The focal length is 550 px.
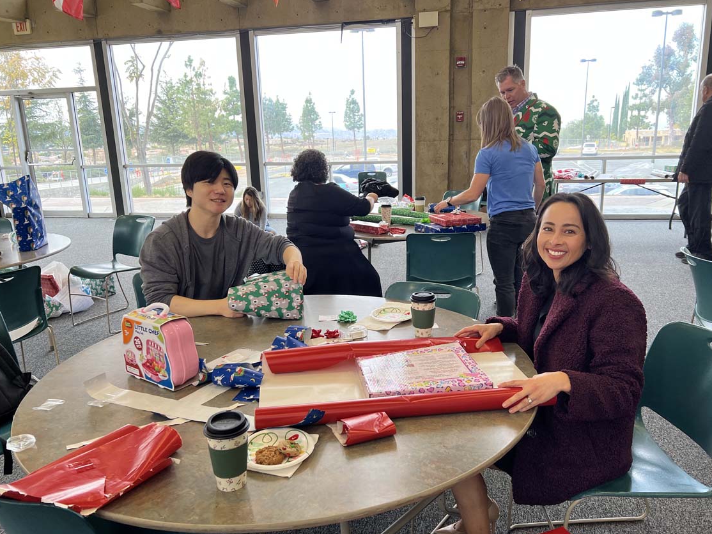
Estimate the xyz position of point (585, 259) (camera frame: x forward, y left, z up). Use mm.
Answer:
(1645, -683, 24)

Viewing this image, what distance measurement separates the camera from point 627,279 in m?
5.31

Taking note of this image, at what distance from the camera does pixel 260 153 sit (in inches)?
351

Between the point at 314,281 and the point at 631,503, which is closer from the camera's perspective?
the point at 631,503

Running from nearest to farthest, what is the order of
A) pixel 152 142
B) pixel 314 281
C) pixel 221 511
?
pixel 221 511 < pixel 314 281 < pixel 152 142

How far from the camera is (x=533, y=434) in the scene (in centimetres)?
159

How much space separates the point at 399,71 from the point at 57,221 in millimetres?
6324

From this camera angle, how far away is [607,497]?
2.28m

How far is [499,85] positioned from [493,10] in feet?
13.1

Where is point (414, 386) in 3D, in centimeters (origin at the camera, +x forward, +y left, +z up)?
(140, -15, -30)

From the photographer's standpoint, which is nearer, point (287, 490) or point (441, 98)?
point (287, 490)

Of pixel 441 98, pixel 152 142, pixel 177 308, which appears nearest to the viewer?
pixel 177 308

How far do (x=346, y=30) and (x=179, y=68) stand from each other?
9.31 ft

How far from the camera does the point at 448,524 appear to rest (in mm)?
2100

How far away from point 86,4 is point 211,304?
831cm

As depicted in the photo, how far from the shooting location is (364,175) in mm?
6572

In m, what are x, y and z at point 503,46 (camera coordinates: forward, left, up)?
(7.42, -1.98, 2.95)

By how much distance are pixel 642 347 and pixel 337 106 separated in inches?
312

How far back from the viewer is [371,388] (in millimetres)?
1397

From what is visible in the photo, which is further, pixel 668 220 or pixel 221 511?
pixel 668 220

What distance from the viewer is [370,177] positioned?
6513mm

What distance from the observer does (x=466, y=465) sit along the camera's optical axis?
1.17 meters

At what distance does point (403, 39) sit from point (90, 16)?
493 cm
